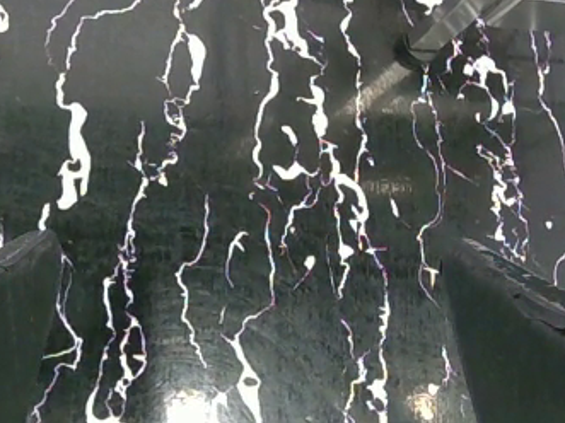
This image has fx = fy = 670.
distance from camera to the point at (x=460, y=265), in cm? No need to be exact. Roughly 14 cm
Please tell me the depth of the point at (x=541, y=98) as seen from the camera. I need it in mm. Roughly 419 mm
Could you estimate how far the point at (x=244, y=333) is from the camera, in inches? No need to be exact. Roughly 13 in
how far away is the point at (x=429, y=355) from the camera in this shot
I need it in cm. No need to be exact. Roughly 35 cm
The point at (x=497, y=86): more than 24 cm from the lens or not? Yes
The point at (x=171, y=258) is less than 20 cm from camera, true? No
